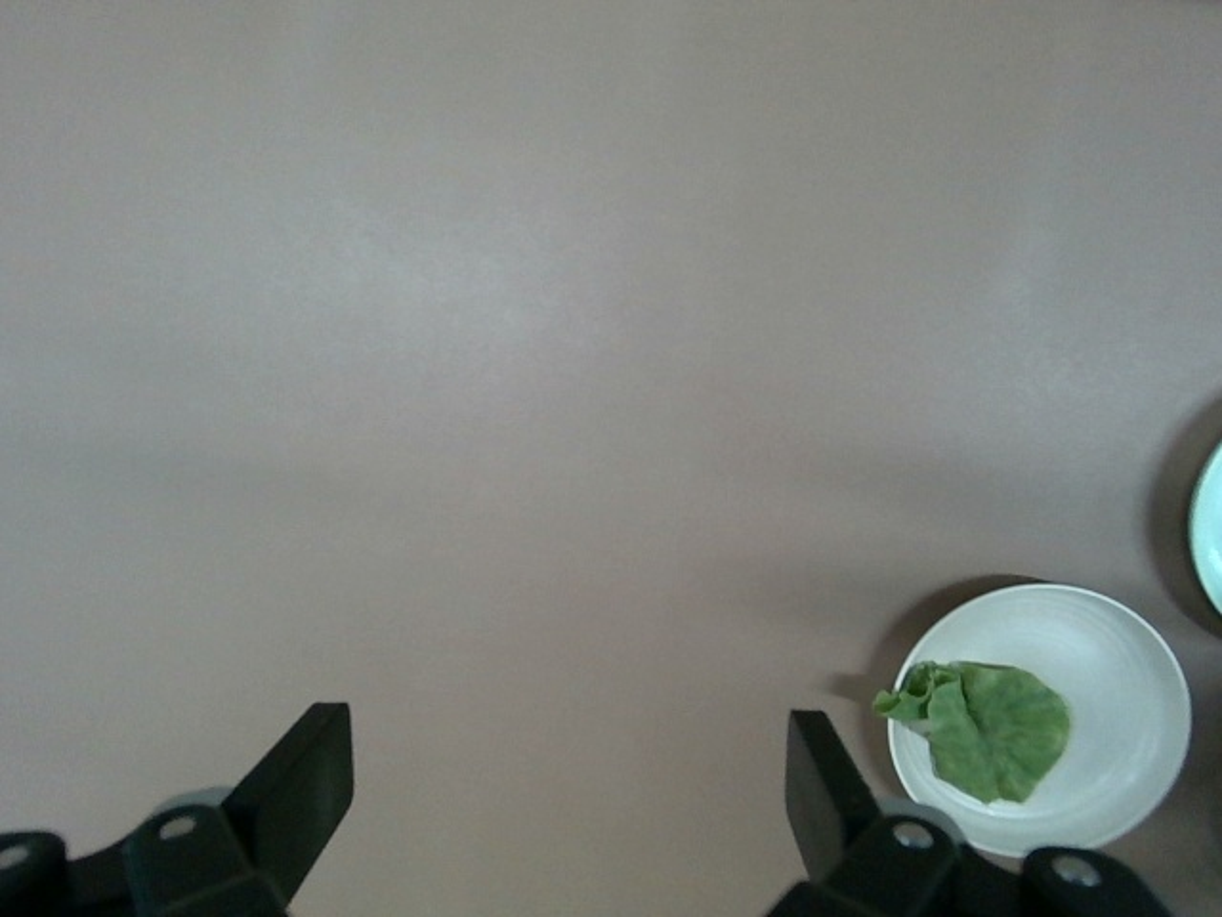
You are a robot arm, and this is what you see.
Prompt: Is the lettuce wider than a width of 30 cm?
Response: No.

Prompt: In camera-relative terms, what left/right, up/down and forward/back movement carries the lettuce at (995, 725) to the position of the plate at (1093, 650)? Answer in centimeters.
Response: 6.7 cm to the right / 5.2 cm up / 0.1 cm back.

